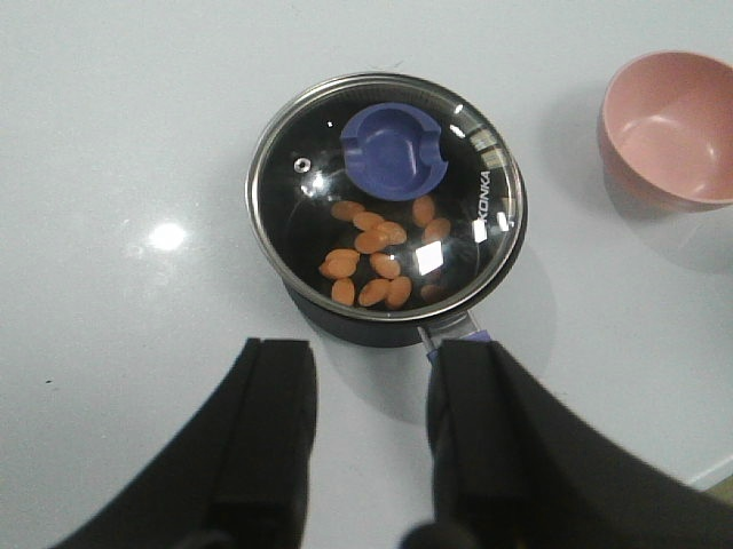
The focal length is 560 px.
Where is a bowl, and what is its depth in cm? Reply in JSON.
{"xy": [665, 122], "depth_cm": 47.6}
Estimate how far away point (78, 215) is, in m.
0.44
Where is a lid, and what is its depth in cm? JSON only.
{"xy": [385, 191], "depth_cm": 31.0}
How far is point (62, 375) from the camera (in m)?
0.39
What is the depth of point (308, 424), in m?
0.11
